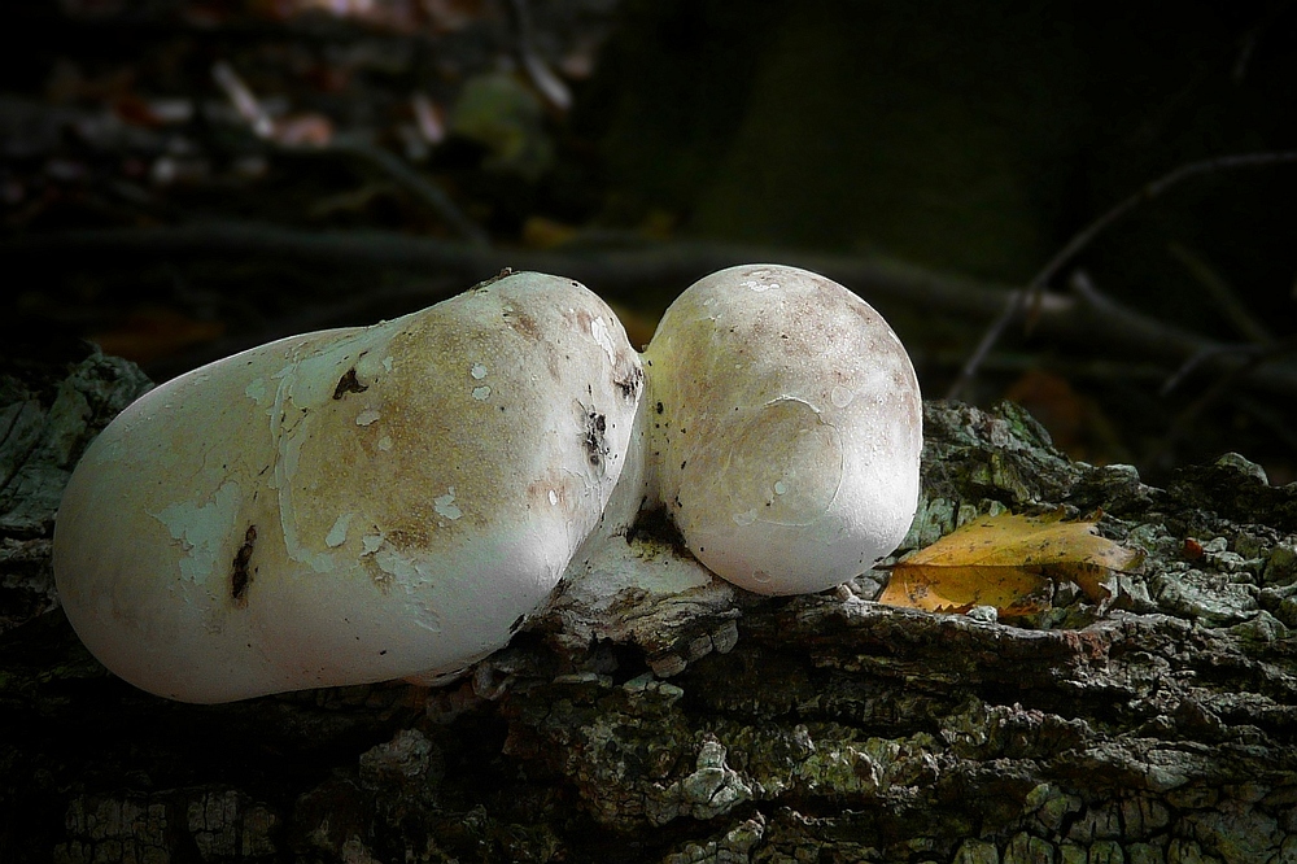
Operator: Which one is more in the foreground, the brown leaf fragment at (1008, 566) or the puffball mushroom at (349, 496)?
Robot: The closer one is the puffball mushroom.
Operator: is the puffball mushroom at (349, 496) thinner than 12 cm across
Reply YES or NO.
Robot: YES
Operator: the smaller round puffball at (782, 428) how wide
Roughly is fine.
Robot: 5 cm, roughly.
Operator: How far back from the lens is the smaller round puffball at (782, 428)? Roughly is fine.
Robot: Somewhere near 29 cm.
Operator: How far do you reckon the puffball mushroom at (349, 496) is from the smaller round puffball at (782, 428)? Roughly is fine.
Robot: I'd say 8 cm.
